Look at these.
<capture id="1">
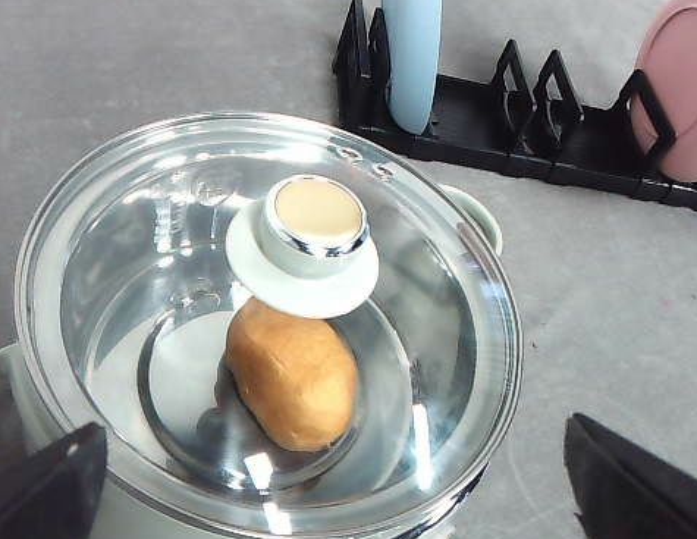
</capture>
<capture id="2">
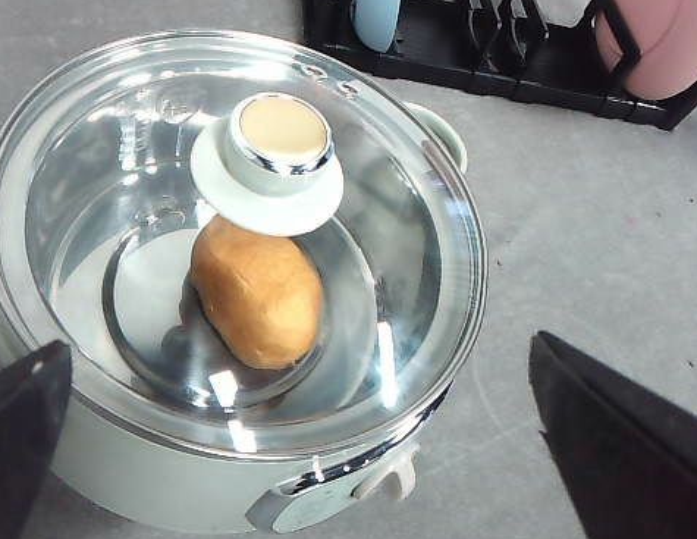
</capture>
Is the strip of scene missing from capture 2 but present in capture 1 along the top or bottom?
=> Top.
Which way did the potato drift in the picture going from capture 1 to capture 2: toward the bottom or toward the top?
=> Toward the top.
